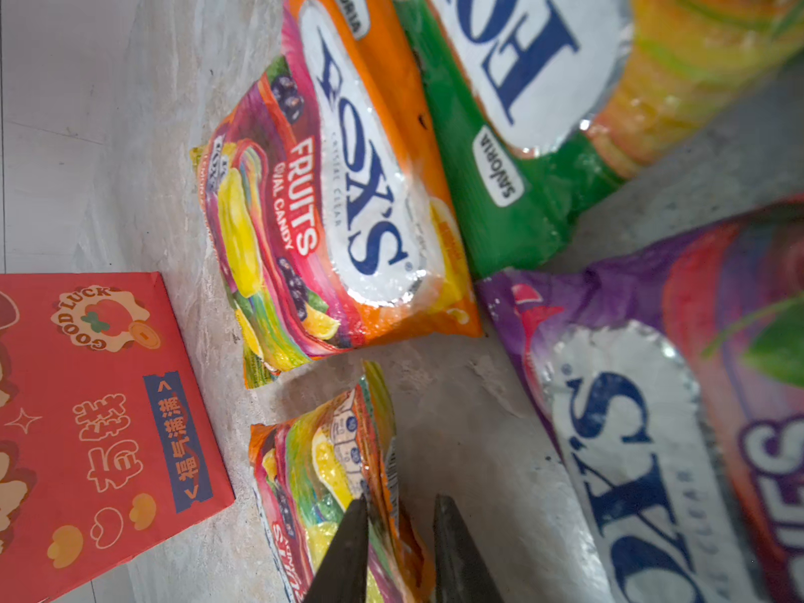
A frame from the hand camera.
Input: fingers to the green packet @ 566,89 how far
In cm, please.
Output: 10.8
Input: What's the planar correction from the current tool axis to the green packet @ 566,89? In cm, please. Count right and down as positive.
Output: (3.8, -9.7)
